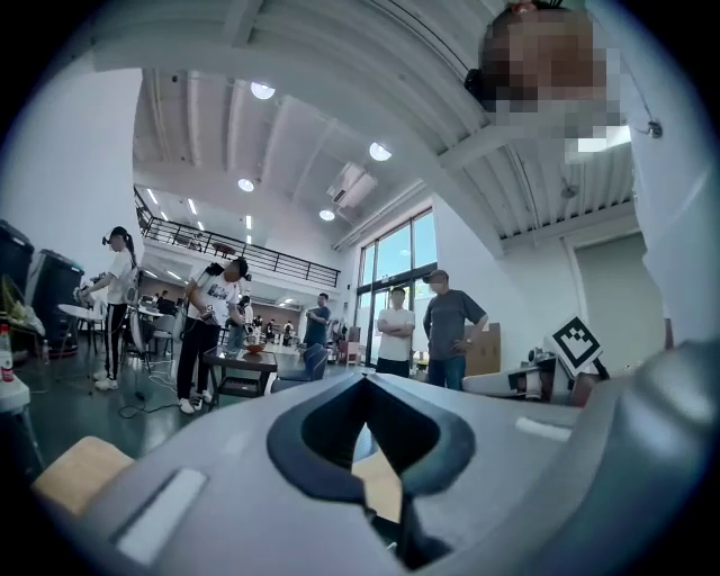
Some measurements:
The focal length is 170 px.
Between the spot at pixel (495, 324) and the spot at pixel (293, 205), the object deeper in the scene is the spot at pixel (293, 205).
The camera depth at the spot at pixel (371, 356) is 4.90 m.
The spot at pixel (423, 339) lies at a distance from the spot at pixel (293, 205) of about 6.57 m.
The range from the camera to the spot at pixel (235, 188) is 4.93 m.
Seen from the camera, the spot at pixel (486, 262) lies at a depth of 2.50 m.
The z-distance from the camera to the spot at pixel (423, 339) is 3.63 m.
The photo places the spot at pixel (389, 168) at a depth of 3.98 m.
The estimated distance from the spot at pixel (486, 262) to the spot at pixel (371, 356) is 3.89 m.
